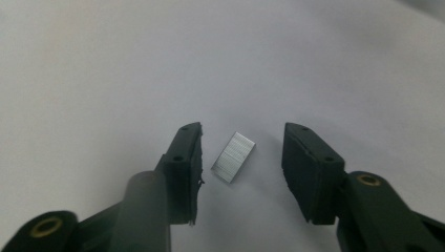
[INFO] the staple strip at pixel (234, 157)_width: 1.3 centimetres
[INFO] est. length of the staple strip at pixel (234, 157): 2.6 centimetres
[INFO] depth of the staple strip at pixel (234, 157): 12.3 centimetres
